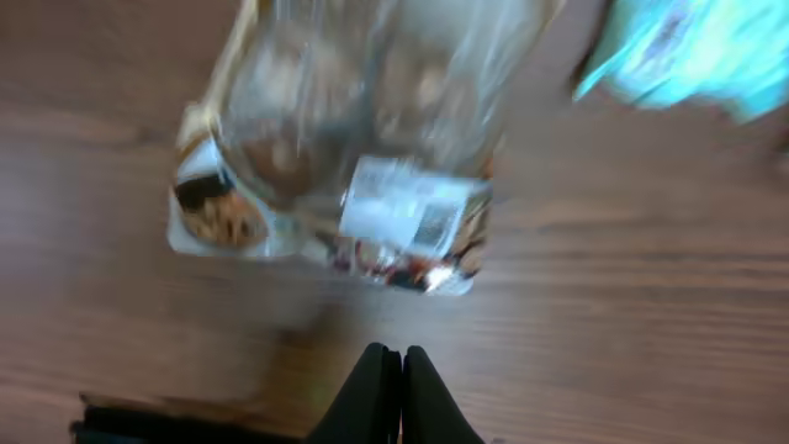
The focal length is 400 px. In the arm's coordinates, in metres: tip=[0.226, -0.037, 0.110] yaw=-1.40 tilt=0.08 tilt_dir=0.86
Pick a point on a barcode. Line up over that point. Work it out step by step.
Barcode: pixel (432, 234)
Going straight down, the gripper lands at: (404, 229)
Error right in the picture ≈ 0.013 m
Error up in the picture ≈ -0.003 m
Picture right, in the arm's axes = (cos(yaw), sin(yaw)) = (cos(-1.40), sin(-1.40)) = (0.170, -0.985)
Picture up, in the arm's axes = (-sin(yaw), cos(yaw)) = (0.985, 0.170)
Move = error right · picture right + error up · picture up = 0.013 · (0.170, -0.985) + (-0.003) · (0.985, 0.170) = (-0.001, -0.013) m
Target = tip + move = (0.226, -0.037) + (-0.001, -0.013) = (0.225, -0.050) m
Length of the move = √((-0.001)² + (-0.013)²) = 0.013 m
Lined up before moving (within 0.02 m)? 0.013 < 0.02, so yes
